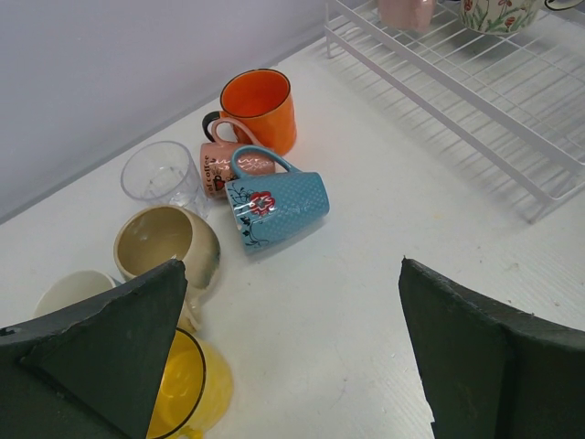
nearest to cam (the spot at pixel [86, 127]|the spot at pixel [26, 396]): the spot at pixel [26, 396]
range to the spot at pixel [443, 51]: 54.9cm
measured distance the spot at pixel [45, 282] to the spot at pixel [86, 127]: 22.5cm
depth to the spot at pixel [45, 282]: 45.3cm
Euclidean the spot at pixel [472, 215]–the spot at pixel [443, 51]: 29.3cm
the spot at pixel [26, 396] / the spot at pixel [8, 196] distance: 59.3cm
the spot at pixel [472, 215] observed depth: 40.9cm
